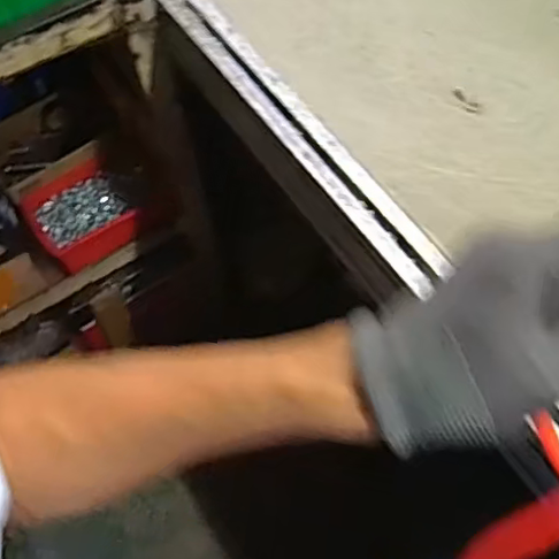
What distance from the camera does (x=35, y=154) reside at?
1081 mm

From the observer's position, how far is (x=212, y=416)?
329 mm

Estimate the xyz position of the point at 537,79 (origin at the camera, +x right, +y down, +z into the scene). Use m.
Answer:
(0.230, -0.180, 0.631)

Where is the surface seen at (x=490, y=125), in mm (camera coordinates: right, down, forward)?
(180, -134, 608)

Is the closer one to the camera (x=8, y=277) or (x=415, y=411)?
(x=415, y=411)

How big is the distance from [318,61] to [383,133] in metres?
0.103

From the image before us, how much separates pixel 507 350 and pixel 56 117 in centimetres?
95.5

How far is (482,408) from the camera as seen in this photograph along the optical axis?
0.281 metres

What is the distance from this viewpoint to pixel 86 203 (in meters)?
1.020

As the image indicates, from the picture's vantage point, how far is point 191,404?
1.084ft

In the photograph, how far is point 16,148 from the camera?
106.1 cm

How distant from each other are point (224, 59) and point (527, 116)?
0.911 feet

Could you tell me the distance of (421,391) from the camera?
28.6cm

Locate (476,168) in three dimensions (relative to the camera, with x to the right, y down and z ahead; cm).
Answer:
(16.2, -9.3, 58.7)

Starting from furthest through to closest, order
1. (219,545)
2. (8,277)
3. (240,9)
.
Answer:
(219,545) → (8,277) → (240,9)

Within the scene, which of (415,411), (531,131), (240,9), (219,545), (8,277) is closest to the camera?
(415,411)

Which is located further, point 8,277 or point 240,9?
point 8,277

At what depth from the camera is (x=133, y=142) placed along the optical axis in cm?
100.3

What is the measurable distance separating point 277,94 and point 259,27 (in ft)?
0.307

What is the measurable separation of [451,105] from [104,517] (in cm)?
88.2

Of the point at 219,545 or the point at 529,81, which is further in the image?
the point at 219,545

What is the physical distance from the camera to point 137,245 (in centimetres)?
102.3

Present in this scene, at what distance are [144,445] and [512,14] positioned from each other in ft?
1.791
